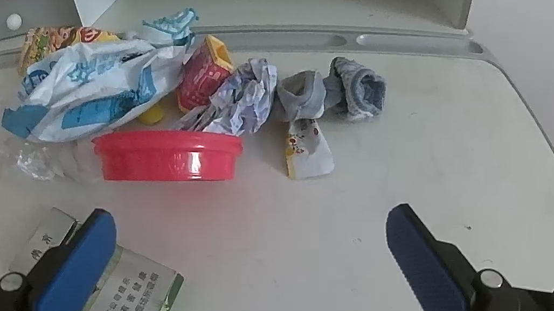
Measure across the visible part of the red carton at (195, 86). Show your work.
Physical size: about 6.0 cm
Edge pixels: (179, 108), (225, 46)
Size in pixels = sqrt((225 - 179)^2 + (108 - 46)^2) = 77 px
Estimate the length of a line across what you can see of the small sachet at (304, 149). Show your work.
Physical size: about 2.8 cm
Edge pixels: (285, 152), (328, 146)
Size in pixels = sqrt((328 - 285)^2 + (152 - 146)^2) = 43 px
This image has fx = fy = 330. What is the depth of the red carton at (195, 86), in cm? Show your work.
Depth = focal length * physical size / size in pixels = 330 * 6.0 / 77 = 25.7 cm
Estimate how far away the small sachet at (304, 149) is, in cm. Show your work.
Depth = focal length * physical size / size in pixels = 330 * 2.8 / 43 = 21.5 cm
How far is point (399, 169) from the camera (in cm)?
20.2
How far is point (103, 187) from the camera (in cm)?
21.1
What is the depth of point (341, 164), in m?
0.21
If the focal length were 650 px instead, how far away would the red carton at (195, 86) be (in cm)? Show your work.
Depth = focal length * physical size / size in pixels = 650 * 6.0 / 77 = 50.6 cm
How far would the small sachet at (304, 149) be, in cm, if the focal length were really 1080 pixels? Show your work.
Depth = focal length * physical size / size in pixels = 1080 * 2.8 / 43 = 70.3 cm
